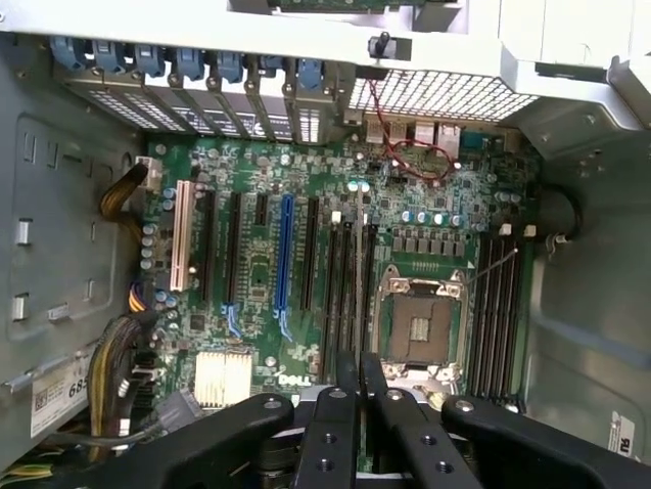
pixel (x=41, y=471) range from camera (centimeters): 26.1
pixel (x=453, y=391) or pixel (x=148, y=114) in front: pixel (x=148, y=114)
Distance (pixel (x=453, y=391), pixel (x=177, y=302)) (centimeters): 24.0
